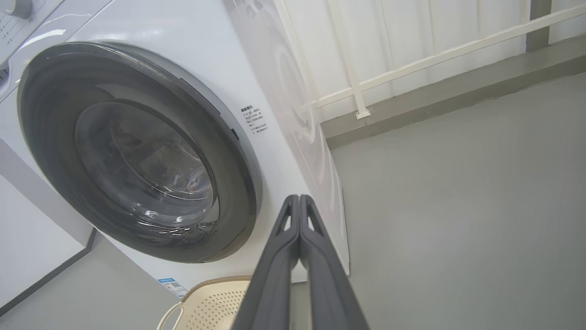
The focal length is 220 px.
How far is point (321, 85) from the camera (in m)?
1.119
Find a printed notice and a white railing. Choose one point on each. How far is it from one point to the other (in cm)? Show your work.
Printed notice: at (253, 113), depth: about 35.4 cm
White railing: at (529, 25), depth: about 84.6 cm
Offset in the image plane: about 116.7 cm
Depth offset = 84.6 - 35.4 = 49.2 cm
Distance = sqrt(offset in the image plane^2 + depth offset^2) = sqrt(116.7^2 + 49.2^2) = 126.6 cm
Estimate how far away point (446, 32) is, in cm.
94.4
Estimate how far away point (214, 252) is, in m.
0.473
